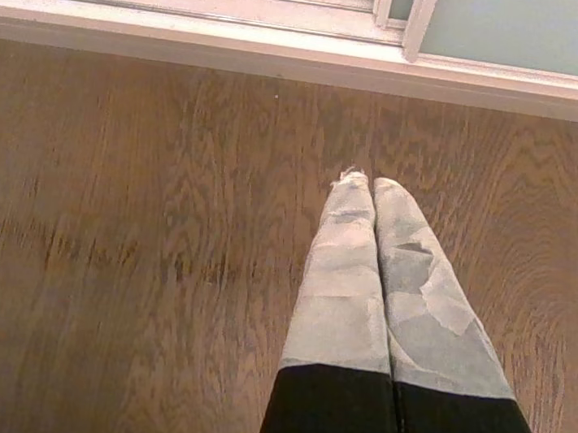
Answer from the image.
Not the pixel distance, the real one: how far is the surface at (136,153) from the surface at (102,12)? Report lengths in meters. 0.177
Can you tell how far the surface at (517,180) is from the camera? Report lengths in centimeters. 66.6
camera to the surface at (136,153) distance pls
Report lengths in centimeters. 69.4
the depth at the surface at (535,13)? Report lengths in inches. 20.4
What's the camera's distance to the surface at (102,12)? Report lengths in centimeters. 66.5
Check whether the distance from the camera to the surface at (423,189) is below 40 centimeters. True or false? false
